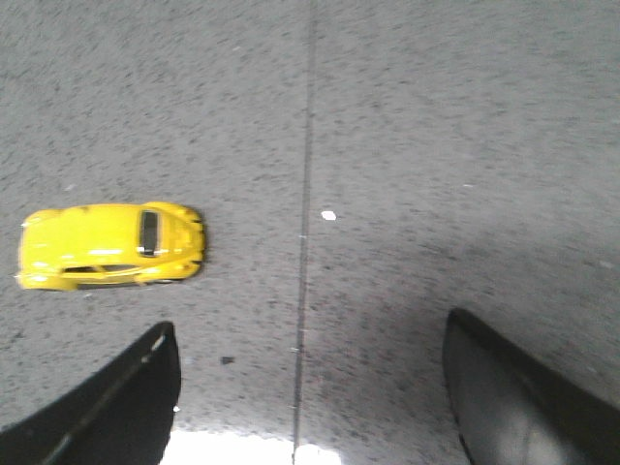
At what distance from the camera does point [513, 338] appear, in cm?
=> About 25.5 centimetres.
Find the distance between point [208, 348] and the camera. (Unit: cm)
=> About 27.0 centimetres.
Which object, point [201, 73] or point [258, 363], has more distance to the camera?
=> Point [201, 73].
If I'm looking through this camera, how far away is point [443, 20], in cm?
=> About 32.5 centimetres.
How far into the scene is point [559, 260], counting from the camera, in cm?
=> About 26.6 centimetres.
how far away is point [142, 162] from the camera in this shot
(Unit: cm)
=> About 31.3 centimetres.
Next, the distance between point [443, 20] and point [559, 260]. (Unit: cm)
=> About 17.4 centimetres.
